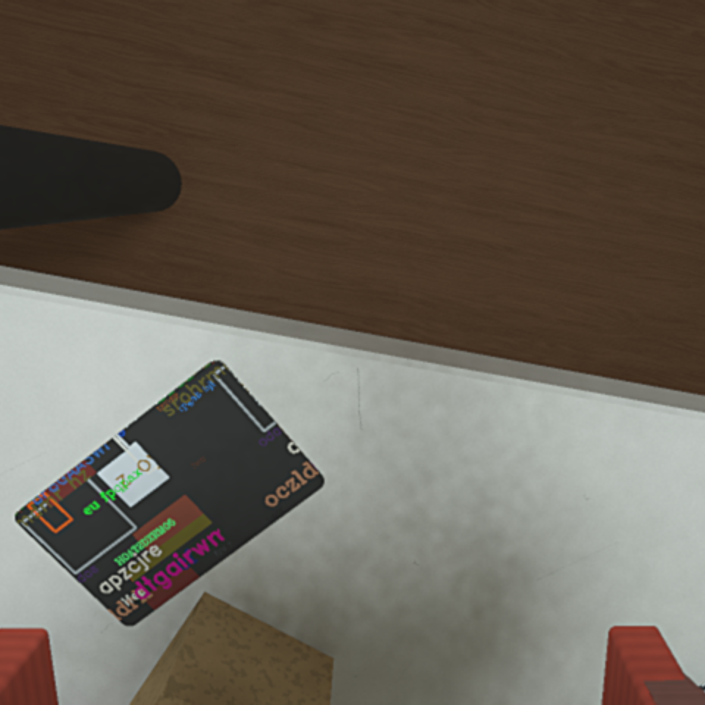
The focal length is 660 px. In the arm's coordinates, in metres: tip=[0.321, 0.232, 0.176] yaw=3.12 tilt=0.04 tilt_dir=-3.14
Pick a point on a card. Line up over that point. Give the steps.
Card: at (171, 495)
Where the gripper would land: (352, 424)
Gap right in the image ≈ -0.059 m
Gap up in the image ≈ -0.023 m
Image right, in the arm's axes = (cos(yaw), sin(yaw)) = (cos(3.12), sin(3.12)) = (-1.000, 0.022)
Image up, in the arm's axes = (-sin(yaw), cos(yaw)) = (-0.022, -1.000)
Move = gap right * image right + gap up * image up = -0.059 * (-1.000, 0.022) + (-0.023) * (-0.022, -1.000) = (0.060, 0.022) m
Goal = tip + move = (0.321, 0.232) + (0.060, 0.022) = (0.381, 0.254) m
Distance to move = sqrt(0.060^2 + 0.022^2) = 0.064 m
Lined up already (within 0.02 m)? 0.064 >= 0.02, so no
